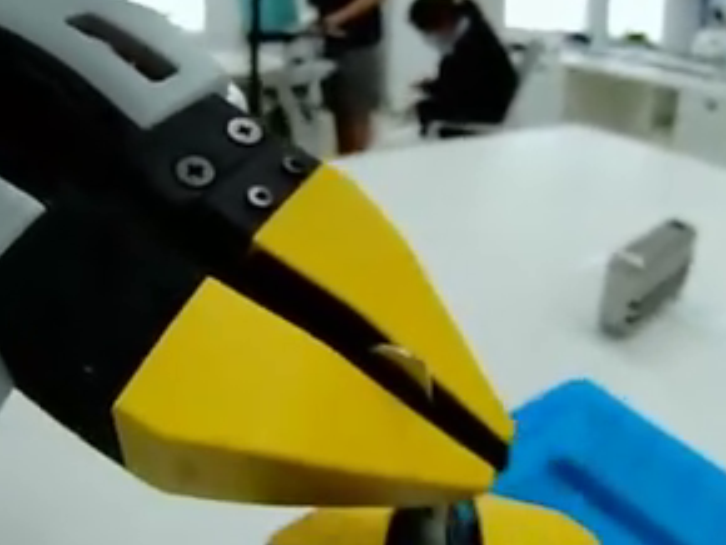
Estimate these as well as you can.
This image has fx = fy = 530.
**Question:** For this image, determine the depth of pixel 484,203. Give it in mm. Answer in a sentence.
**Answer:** The camera is separated from pixel 484,203 by 628 mm.

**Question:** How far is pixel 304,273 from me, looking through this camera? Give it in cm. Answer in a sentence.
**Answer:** Pixel 304,273 sits 6.3 cm from the camera.

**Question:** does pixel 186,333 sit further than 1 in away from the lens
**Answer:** yep

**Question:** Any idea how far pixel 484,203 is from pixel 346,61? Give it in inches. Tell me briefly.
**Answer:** Straight-line distance, pixel 484,203 to pixel 346,61: 79.2 in.

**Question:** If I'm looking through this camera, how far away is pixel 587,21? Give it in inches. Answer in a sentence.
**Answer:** The z-distance from the camera to pixel 587,21 is 185.7 in.

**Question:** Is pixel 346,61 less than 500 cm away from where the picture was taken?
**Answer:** yep

